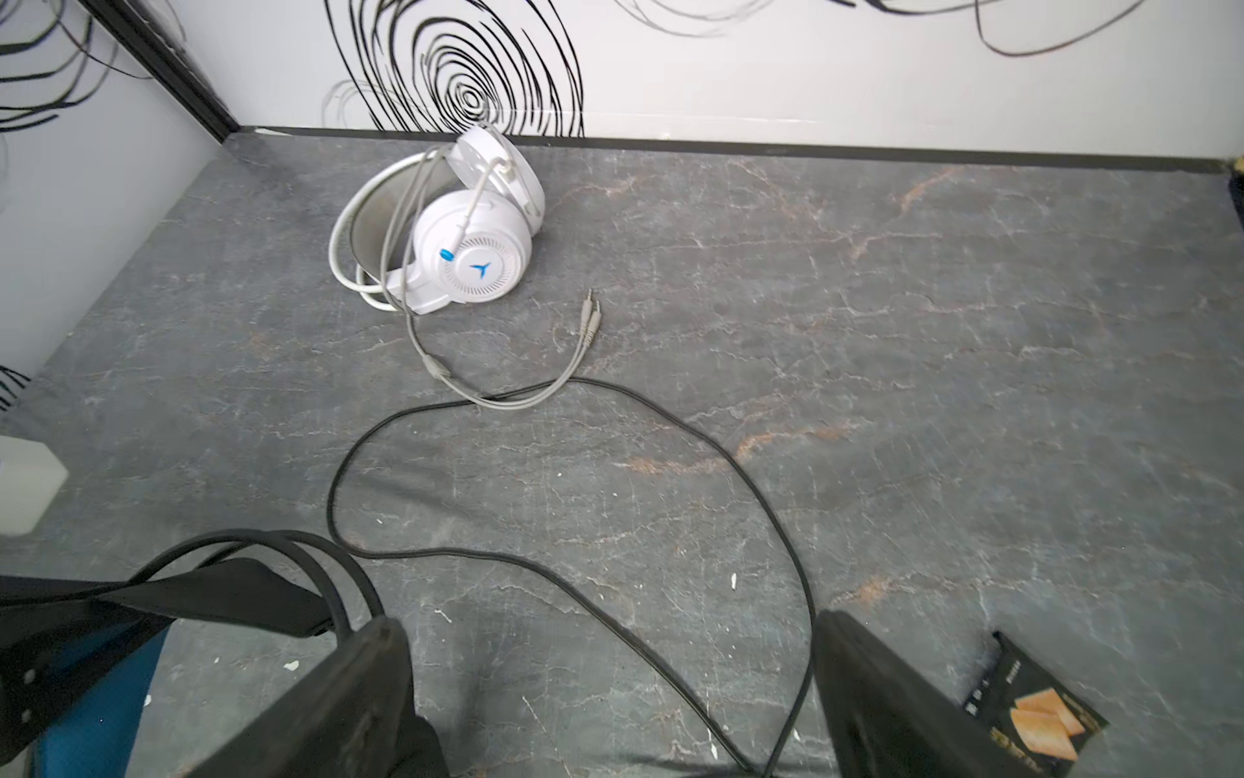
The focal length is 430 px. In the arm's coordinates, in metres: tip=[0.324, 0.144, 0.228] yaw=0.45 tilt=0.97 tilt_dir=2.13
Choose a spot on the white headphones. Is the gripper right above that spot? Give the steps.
White headphones: at (472, 248)
Going straight down, the gripper lands at: (657, 633)
Offset right in the image ≈ -0.131 m
Offset up in the image ≈ 0.261 m
Image right, in the arm's axes = (cos(yaw), sin(yaw)) = (cos(0.45), sin(0.45)) = (0.900, 0.435)
Image up, in the arm's axes = (-sin(yaw), cos(yaw)) = (-0.435, 0.900)
Move = offset right * image right + offset up * image up = -0.131 * (0.900, 0.435) + 0.261 * (-0.435, 0.900) = (-0.231, 0.178) m
New position = tip + move = (0.324, 0.144) + (-0.231, 0.178) = (0.093, 0.322) m
Length of the move = sqrt((-0.231)^2 + 0.178^2) = 0.292 m
Lined up (within 0.02 m)? 0.292 >= 0.02, so no
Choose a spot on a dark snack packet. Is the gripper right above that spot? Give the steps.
Dark snack packet: at (1037, 707)
Going straight down, the gripper lands at: (657, 633)
Offset right in the image ≈ 0.198 m
Offset up in the image ≈ -0.034 m
Image right, in the arm's axes = (cos(yaw), sin(yaw)) = (cos(0.45), sin(0.45)) = (0.900, 0.435)
Image up, in the arm's axes = (-sin(yaw), cos(yaw)) = (-0.435, 0.900)
Move = offset right * image right + offset up * image up = 0.198 * (0.900, 0.435) + (-0.034) * (-0.435, 0.900) = (0.193, 0.056) m
New position = tip + move = (0.324, 0.144) + (0.193, 0.056) = (0.517, 0.200) m
Length of the move = sqrt(0.193^2 + 0.056^2) = 0.201 m
Lined up (within 0.02 m)? 0.201 >= 0.02, so no
